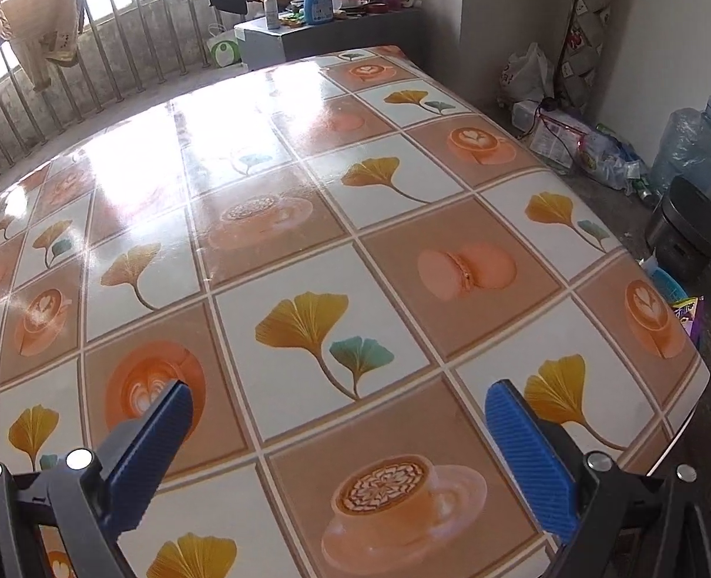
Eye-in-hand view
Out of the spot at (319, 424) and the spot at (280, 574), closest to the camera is the spot at (280, 574).
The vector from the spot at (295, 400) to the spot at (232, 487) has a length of 5.3cm.
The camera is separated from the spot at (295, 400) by 17.0cm.
